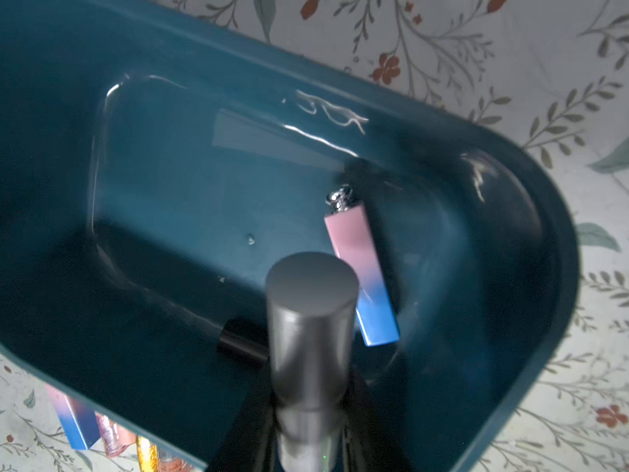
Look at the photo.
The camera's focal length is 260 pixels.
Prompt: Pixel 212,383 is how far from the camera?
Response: 15.5 centimetres

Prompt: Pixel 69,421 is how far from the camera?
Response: 21.2 centimetres

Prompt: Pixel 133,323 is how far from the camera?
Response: 16.7 centimetres

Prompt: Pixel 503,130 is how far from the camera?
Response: 12.6 centimetres

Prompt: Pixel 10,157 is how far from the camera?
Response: 12.0 centimetres

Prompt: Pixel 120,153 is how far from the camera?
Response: 15.9 centimetres

